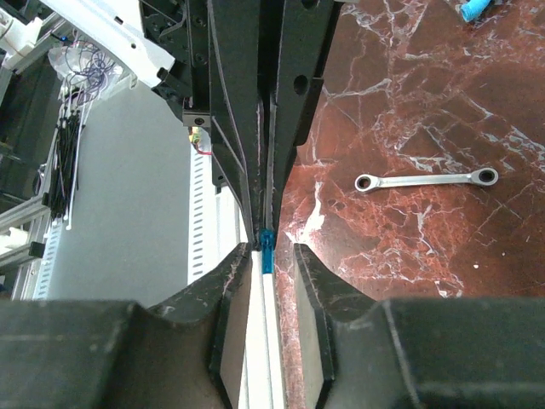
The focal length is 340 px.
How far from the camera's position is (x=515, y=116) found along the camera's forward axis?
0.331 metres

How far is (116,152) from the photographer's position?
667 mm

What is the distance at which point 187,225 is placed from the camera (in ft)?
1.615

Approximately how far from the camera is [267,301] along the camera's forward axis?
38.8 centimetres

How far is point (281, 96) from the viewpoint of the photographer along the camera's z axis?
151 mm

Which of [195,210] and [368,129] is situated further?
[195,210]

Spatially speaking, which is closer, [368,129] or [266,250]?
[266,250]

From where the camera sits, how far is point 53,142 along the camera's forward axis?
0.814m

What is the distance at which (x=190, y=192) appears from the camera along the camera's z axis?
0.516 m

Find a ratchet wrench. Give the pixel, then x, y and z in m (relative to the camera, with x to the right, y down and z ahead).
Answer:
[426,180], at (0.157, -0.028, 0.346)

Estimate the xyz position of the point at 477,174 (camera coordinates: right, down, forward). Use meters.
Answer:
(0.196, -0.032, 0.321)

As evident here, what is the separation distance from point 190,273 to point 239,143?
1.117ft

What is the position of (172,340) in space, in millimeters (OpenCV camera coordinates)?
(-14, 19, 46)

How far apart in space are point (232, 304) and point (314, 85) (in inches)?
5.37

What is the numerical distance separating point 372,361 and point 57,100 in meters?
1.251

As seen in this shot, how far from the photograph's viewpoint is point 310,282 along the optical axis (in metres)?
0.096

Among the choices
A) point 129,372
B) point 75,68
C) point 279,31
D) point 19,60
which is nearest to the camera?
point 129,372

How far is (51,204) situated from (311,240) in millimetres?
603
